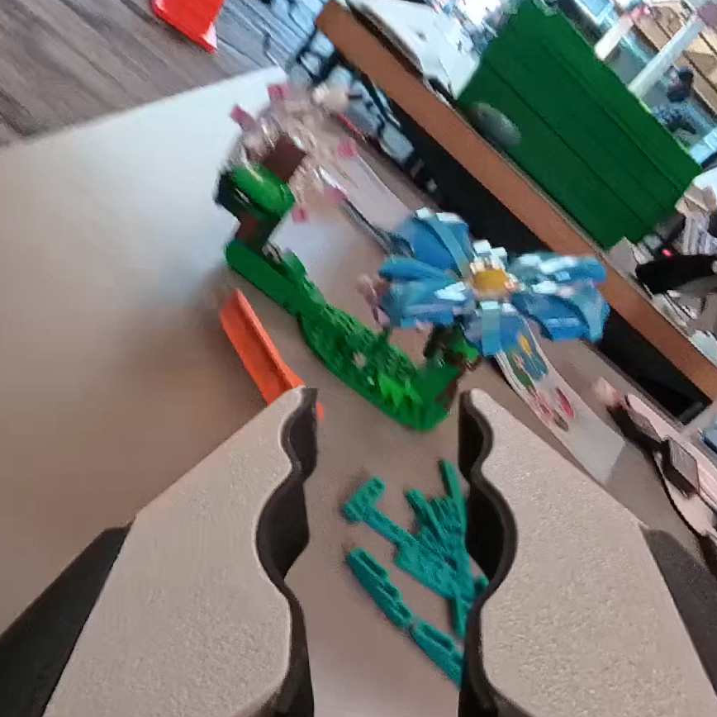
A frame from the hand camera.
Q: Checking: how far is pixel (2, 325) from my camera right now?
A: Roughly 219 millimeters
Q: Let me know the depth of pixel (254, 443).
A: Roughly 114 millimeters
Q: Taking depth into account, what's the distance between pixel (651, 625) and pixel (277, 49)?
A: Roughly 4645 millimeters
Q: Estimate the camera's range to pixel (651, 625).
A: Roughly 74 millimeters
